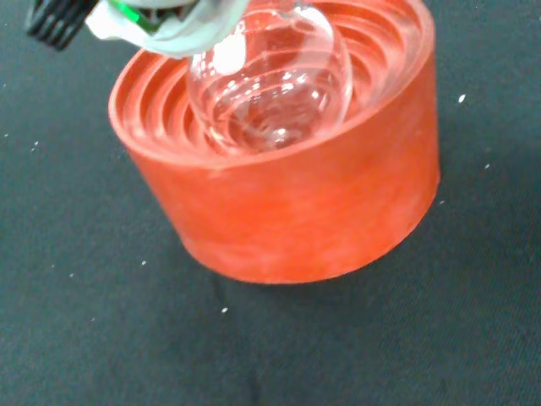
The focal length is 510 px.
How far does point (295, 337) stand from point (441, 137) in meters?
0.088

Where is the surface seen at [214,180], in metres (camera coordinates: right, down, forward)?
(-0.014, -0.006, 0.123)

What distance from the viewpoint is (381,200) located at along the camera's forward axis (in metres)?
0.137

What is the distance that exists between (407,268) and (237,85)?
2.81 inches

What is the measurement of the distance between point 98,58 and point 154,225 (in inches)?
5.40

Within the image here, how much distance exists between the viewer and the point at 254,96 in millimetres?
148

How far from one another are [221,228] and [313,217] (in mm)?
26

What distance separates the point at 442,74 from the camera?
0.202 metres

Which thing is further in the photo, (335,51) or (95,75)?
(95,75)

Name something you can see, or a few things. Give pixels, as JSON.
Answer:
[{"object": "red ribbed ring stand", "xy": [297, 212]}, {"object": "clear round-bottom flask", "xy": [271, 85]}]

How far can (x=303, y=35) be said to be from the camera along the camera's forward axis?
0.473 ft

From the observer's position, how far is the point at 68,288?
0.573ft

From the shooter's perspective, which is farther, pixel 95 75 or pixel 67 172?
pixel 95 75

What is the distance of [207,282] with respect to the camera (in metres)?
0.162

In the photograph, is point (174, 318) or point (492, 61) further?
point (492, 61)

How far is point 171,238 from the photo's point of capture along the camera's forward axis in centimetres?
17.9

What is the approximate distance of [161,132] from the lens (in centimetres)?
15.2

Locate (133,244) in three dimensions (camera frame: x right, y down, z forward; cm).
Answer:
(-4.9, 1.4, 18.1)
